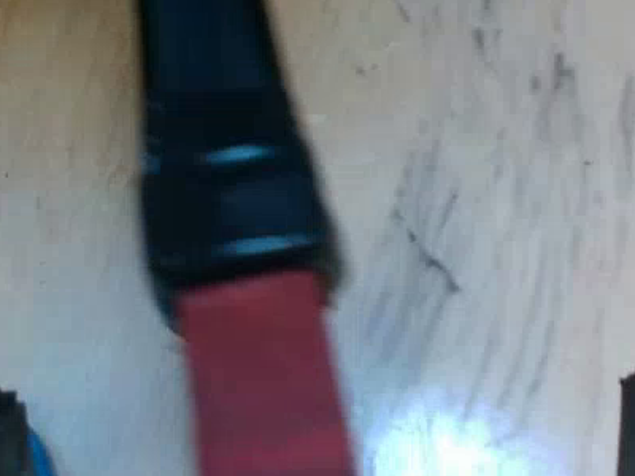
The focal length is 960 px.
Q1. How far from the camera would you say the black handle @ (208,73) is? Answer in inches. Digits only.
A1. 5.4

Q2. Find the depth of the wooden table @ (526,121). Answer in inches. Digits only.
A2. 12.0

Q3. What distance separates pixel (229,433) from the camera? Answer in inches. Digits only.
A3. 4.6

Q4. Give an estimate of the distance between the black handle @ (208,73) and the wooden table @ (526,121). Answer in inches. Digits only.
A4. 7.4

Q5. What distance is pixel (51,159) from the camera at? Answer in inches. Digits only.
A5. 12.1

